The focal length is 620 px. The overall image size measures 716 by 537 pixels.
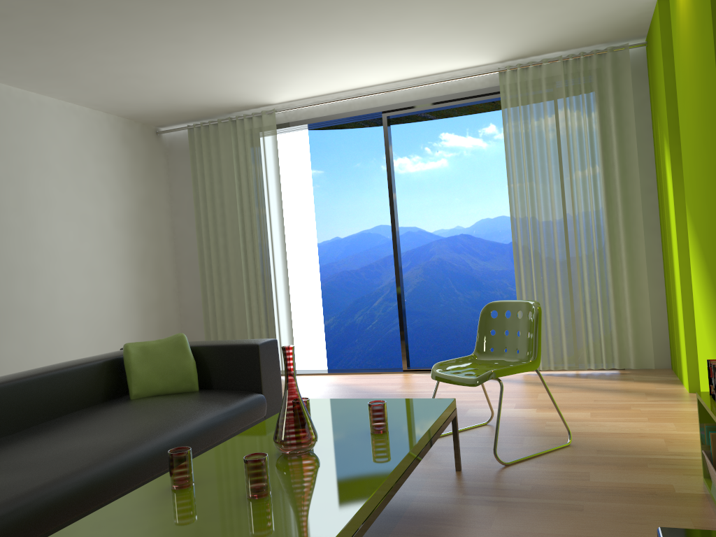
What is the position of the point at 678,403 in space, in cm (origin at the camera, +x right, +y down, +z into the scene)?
(202, 85, 390)

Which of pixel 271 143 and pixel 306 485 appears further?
pixel 271 143

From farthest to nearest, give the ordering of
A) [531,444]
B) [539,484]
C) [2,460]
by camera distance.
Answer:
[531,444] → [539,484] → [2,460]

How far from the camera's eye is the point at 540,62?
5109mm

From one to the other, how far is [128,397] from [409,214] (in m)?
8.85

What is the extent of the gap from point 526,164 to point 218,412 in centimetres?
333

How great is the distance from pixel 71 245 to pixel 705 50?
4761mm

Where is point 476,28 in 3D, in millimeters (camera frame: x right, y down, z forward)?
(840, -1701, 4393)

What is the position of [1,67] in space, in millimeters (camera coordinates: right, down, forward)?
(-2535, -1427, 4403)

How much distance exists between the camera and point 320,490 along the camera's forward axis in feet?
6.23

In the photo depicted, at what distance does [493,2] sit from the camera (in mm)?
3970

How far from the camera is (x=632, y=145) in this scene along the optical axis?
16.1ft

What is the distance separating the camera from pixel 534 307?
10.9 ft

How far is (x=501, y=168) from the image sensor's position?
11449 mm

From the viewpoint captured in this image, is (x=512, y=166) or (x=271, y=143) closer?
(x=512, y=166)

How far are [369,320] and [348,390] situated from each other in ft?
22.4

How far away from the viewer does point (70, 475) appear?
226 centimetres

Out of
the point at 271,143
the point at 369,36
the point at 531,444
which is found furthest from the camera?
the point at 271,143

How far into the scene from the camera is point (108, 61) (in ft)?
14.6

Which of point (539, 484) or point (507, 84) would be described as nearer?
point (539, 484)

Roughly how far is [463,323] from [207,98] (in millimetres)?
7460

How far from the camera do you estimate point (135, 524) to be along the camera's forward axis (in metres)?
1.75

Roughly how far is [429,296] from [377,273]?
1.09 m
